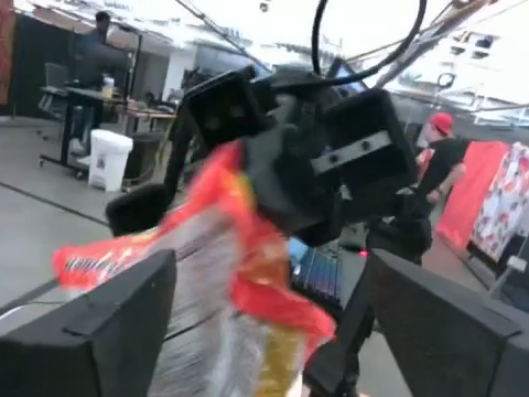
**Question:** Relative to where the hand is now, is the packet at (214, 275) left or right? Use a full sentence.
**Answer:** In the photo, the packet at (214, 275) is found to the left of the gripper.

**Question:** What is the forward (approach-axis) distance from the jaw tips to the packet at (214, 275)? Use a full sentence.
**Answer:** The fingertips would come level with the packet at (214, 275) after a forward move of 0.6 inches.

